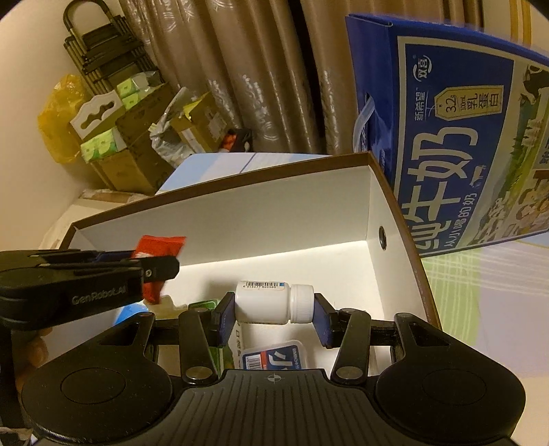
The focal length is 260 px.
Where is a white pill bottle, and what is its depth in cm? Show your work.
Position in the image: (260, 302)
Endpoints: (273, 323), (275, 281)
Span in pixels = sqrt((275 - 273)^2 + (323 - 281)^2) = 42 px
True span ≈ 2.3 cm
Distance from the camera = focal length * true span / span in pixels = 260 * 2.3 / 42 = 14.2 cm
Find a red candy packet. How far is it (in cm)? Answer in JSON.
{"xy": [149, 246], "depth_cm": 19.6}
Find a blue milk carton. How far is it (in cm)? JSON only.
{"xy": [456, 132], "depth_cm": 12.7}
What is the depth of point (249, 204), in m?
0.230
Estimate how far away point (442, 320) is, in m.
0.200
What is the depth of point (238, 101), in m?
1.392
